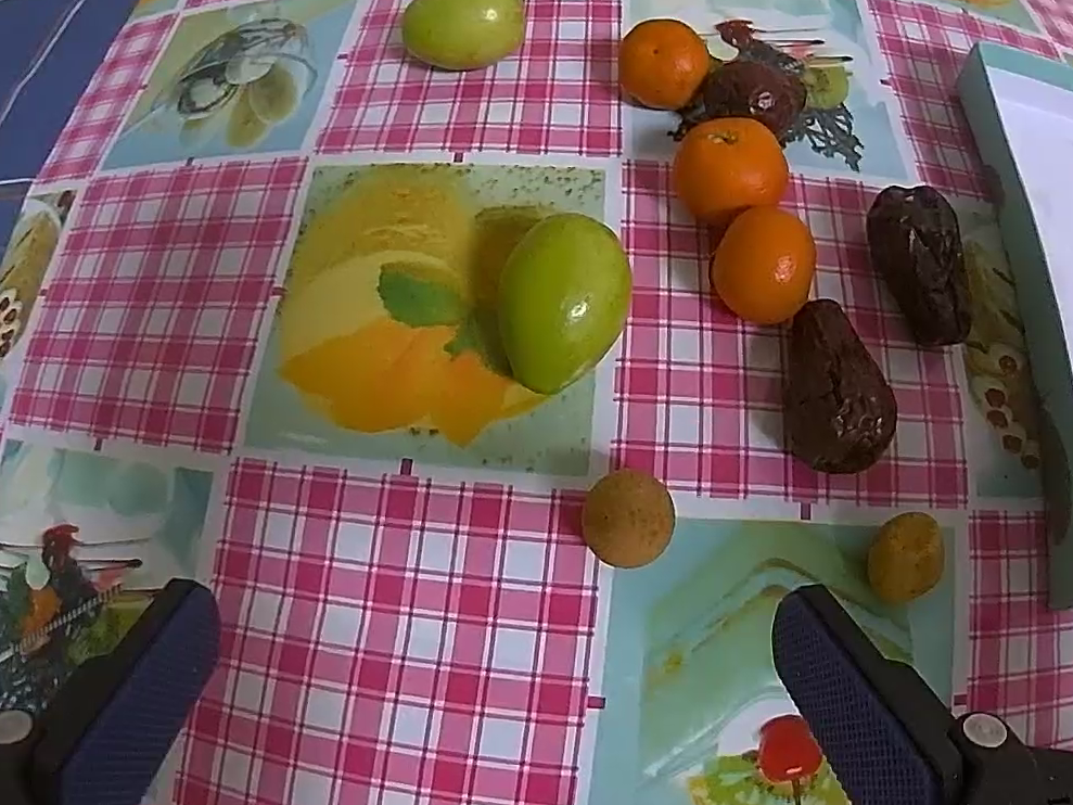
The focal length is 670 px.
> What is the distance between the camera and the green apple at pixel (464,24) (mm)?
That's 230 millimeters.
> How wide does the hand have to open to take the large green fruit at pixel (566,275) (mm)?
Around 37 millimeters, I'd say.
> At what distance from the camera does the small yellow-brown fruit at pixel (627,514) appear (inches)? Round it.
That's 7 inches.
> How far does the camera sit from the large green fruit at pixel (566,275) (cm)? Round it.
18 centimeters.
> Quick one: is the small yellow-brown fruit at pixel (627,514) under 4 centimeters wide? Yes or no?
yes
